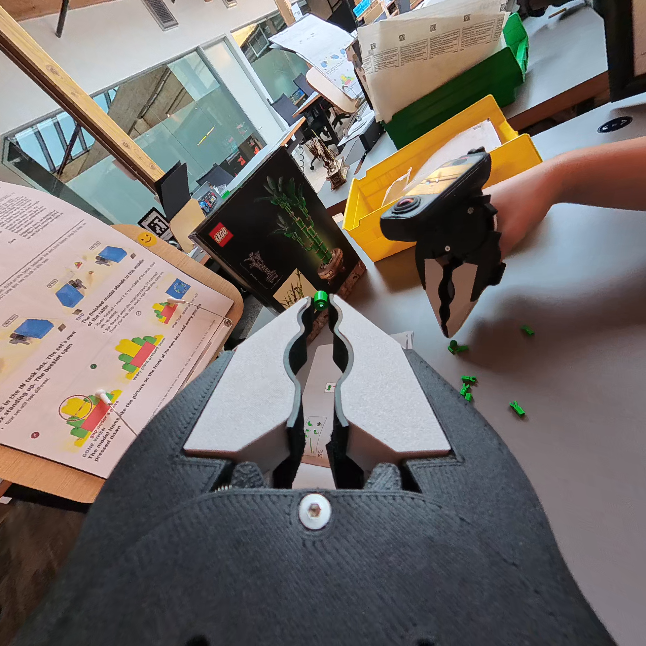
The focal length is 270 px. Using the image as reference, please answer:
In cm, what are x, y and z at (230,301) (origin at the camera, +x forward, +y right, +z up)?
(45.9, -15.7, 3.7)

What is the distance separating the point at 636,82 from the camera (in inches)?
15.50

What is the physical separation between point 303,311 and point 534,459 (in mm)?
252

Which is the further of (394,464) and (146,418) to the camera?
(146,418)

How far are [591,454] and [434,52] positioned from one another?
28.95 inches

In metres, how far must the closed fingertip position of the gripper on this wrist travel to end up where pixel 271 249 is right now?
0.30

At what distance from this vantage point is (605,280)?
0.934ft

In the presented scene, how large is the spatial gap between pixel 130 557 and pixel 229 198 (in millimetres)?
413

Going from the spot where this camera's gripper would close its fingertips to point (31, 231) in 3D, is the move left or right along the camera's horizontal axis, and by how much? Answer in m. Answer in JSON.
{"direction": "left", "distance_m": 0.381}

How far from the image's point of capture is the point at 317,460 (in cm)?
34.5

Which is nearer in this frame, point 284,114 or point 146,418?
point 146,418

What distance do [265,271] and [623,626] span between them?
46.5 centimetres

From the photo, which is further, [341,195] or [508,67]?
[341,195]

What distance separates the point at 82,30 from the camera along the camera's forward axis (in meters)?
3.46

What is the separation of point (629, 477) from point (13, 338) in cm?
59.8

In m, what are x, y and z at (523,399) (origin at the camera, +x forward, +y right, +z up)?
(0.263, 0.194, -0.074)

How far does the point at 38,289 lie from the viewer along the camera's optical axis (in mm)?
337

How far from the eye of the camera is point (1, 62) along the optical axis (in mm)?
2842

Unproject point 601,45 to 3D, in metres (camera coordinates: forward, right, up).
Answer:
(0.517, 0.531, 0.530)

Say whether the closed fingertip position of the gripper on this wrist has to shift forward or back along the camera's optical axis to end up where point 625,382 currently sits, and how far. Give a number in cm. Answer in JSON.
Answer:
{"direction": "forward", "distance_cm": 7.6}

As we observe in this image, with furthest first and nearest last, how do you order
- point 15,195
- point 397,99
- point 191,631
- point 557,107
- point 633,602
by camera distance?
point 397,99, point 557,107, point 15,195, point 633,602, point 191,631

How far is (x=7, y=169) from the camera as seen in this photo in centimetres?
324.0

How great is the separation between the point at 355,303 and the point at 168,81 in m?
5.95

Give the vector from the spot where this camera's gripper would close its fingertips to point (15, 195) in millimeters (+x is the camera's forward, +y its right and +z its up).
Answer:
(222, -425, 162)

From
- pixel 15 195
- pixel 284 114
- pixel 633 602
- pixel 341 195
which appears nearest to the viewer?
pixel 633 602

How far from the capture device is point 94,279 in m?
0.37

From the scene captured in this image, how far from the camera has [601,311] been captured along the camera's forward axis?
270 mm
